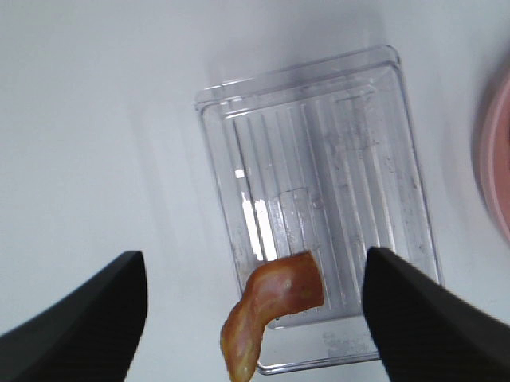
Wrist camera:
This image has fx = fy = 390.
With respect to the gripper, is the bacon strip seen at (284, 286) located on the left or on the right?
Right.
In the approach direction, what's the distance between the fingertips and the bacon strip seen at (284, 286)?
152 millimeters.
